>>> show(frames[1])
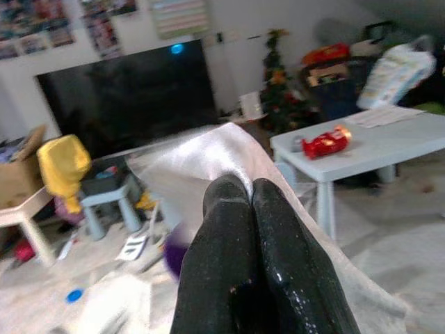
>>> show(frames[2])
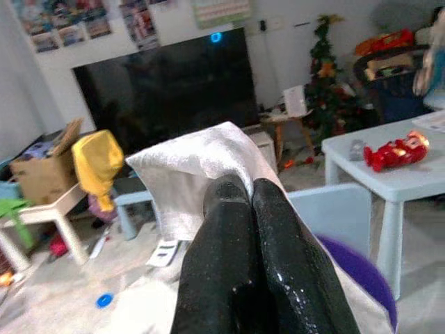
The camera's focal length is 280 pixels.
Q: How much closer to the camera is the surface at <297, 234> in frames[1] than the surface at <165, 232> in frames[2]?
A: 3.0 inches
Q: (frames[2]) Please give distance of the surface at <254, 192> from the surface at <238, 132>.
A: roughly 1.4 inches
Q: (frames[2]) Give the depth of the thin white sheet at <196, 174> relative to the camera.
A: roughly 4.3 inches
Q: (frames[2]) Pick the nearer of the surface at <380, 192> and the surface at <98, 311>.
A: the surface at <380, 192>
